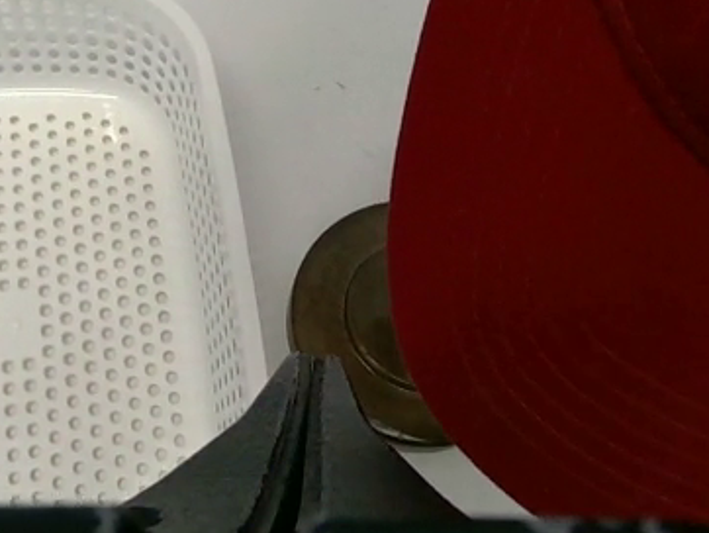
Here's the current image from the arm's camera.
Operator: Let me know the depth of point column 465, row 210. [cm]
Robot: 14.6 cm
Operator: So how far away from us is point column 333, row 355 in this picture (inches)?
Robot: 17.2 in
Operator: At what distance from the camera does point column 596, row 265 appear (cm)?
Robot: 13.8 cm
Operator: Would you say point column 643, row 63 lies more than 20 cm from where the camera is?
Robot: no
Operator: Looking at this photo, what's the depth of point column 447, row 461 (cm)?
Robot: 44.8 cm
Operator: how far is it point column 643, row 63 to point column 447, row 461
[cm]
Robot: 35.5 cm
